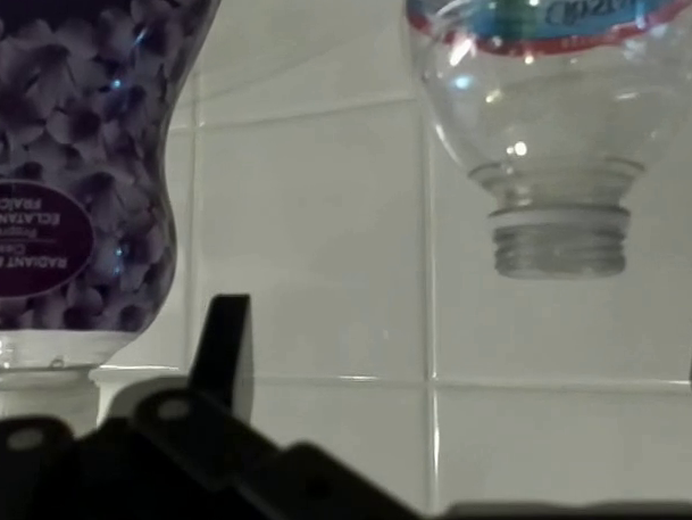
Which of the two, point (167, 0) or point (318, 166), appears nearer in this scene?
point (167, 0)

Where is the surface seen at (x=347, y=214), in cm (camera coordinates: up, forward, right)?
(1.9, 33.7, 0.0)

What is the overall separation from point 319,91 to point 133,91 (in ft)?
0.474

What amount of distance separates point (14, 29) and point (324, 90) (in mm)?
162

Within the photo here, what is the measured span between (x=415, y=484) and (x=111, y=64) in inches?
7.42

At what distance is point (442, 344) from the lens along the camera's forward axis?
1.027 feet

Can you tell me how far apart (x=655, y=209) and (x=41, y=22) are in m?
0.200

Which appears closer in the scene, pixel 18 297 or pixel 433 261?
pixel 18 297

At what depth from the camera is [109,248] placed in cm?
20.2

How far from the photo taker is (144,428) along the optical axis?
0.361 feet

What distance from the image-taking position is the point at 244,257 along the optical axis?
1.175 ft

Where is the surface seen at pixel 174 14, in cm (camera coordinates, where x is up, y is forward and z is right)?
(6.5, 21.6, -4.6)

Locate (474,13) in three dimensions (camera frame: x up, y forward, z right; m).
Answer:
(0.047, 0.158, 0.024)

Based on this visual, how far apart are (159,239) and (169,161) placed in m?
0.174

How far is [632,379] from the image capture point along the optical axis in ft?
0.921

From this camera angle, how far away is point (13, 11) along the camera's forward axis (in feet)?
0.668

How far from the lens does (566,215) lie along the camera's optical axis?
161mm

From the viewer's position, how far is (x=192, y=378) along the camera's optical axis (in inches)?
4.90

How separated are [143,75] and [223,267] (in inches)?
6.19

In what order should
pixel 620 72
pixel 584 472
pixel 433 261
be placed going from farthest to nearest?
pixel 433 261 > pixel 584 472 > pixel 620 72

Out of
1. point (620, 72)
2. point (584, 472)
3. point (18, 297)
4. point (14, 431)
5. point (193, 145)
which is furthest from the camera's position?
point (193, 145)

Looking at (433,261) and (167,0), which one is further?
(433,261)

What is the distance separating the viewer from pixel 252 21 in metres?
0.367
